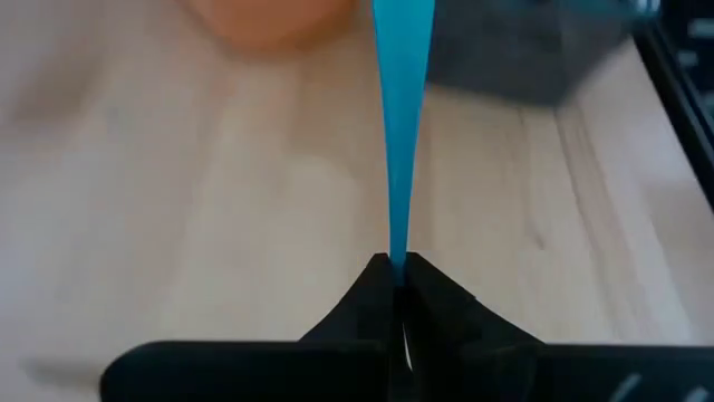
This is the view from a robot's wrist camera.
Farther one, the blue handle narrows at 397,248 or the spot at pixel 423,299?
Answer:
blue handle narrows at 397,248
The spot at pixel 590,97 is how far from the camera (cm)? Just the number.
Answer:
27.3
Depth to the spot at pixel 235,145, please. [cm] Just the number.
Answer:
22.9
